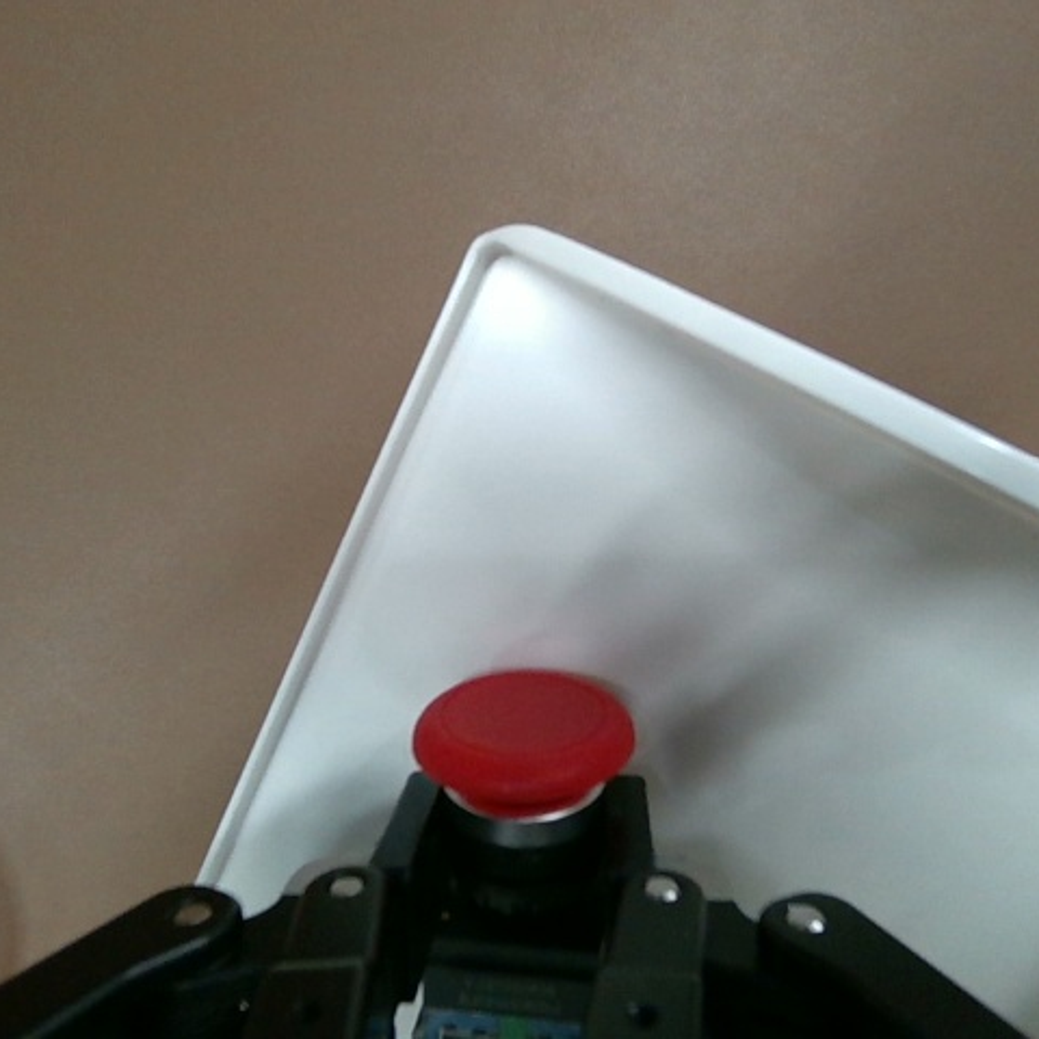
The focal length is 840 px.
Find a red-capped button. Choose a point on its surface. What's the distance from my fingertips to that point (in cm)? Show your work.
Where the fingertips would meet: pixel (530, 827), depth ≈ 16.4 cm
Red-capped button: pixel (520, 741), depth ≈ 14.2 cm
Forward = object depth - fingertip depth = 14.2 - 16.4 = -2.2 cm
Right of the fingertips ≈ 0.0 cm
Down from the fingertips ≈ -2.3 cm
Straight-line distance = sqrt(forward^2 + right^2 + down^2) = sqrt((-2.2)^2 + 0.0^2 + (-2.3)^2) = 3.2 cm
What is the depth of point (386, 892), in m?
0.119
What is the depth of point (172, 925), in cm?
10.7
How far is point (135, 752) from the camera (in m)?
0.349
